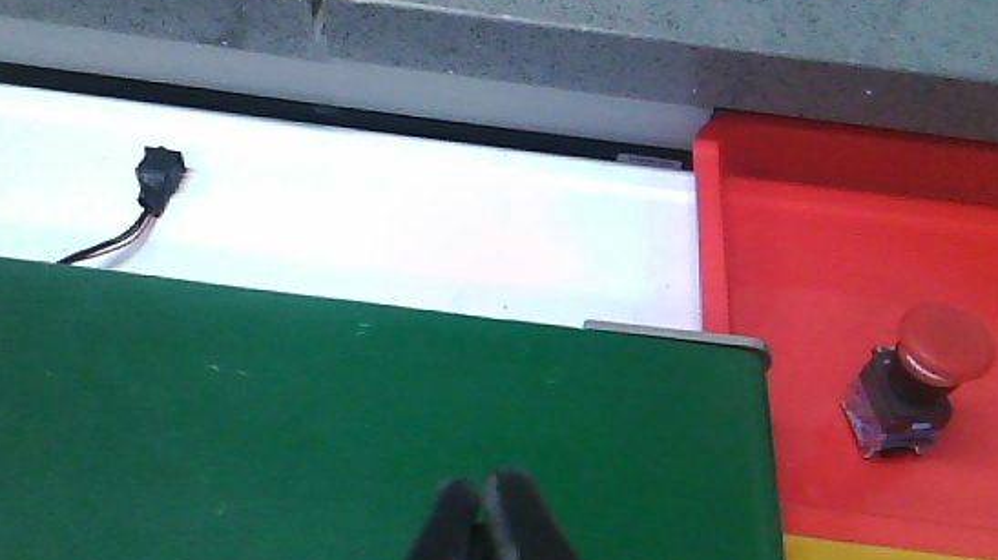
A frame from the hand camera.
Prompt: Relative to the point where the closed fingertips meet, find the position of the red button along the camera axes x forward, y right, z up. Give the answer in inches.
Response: (10.0, 7.4, 0.6)

